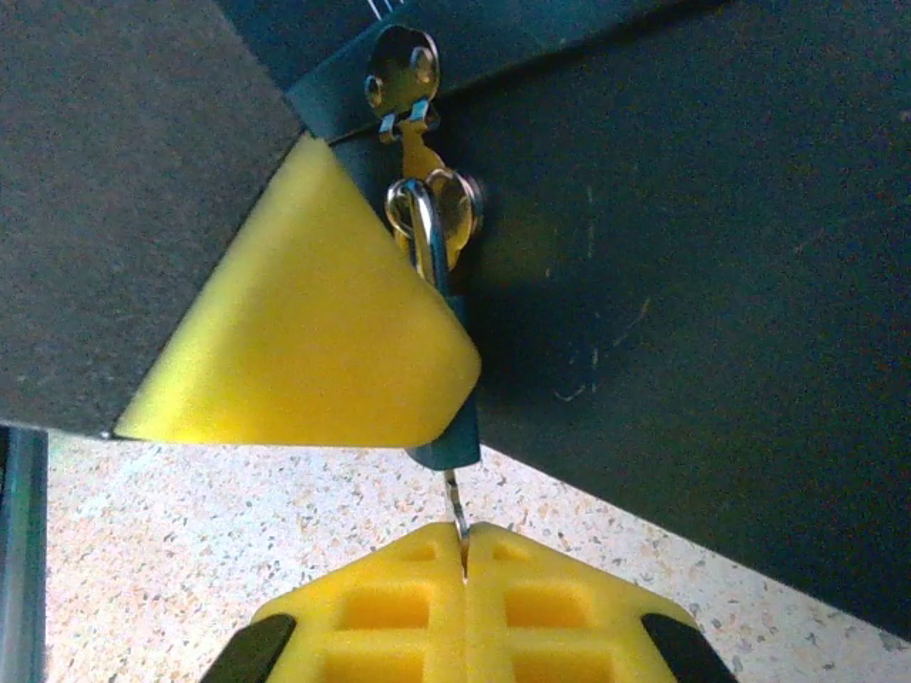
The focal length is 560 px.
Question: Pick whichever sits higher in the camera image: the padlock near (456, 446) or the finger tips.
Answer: the padlock near (456, 446)

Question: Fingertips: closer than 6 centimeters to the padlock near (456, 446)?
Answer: yes

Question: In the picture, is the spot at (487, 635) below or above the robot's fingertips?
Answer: below

